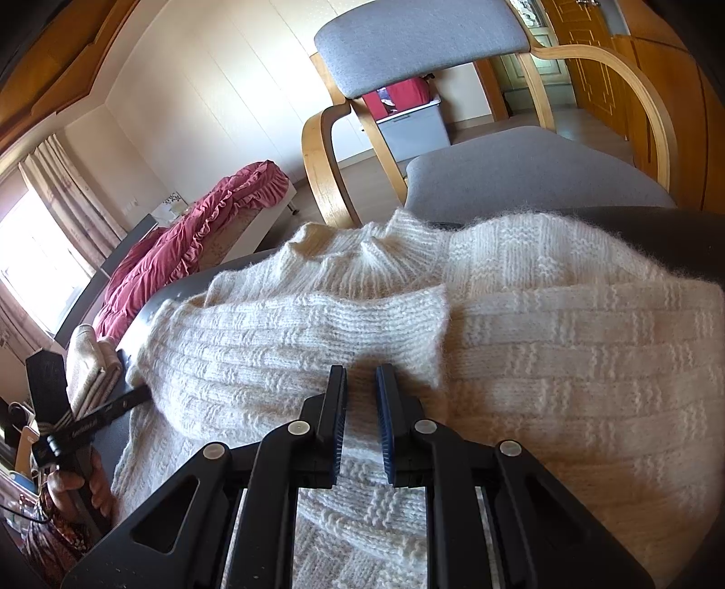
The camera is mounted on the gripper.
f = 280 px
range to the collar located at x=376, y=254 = 0.178 meters.
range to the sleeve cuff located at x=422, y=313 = 0.119 meters.
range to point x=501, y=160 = 0.387 meters.
